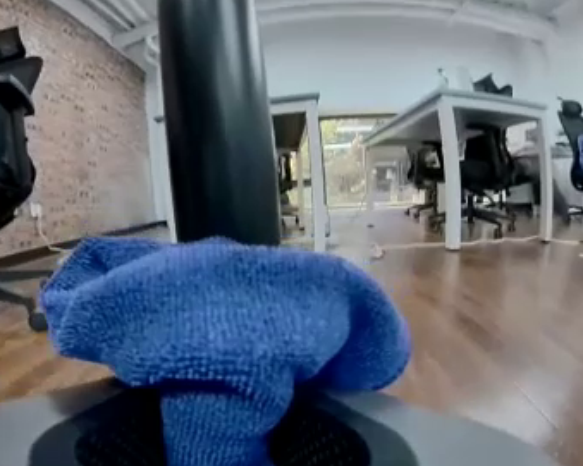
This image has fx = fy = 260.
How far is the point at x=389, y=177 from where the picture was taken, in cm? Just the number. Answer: 350.8
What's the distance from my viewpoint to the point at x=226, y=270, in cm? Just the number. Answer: 6.6
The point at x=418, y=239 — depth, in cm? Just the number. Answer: 147.6
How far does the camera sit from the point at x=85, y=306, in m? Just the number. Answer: 0.055
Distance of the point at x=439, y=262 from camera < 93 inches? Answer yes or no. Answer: Yes.
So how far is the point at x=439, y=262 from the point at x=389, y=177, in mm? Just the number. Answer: 2750
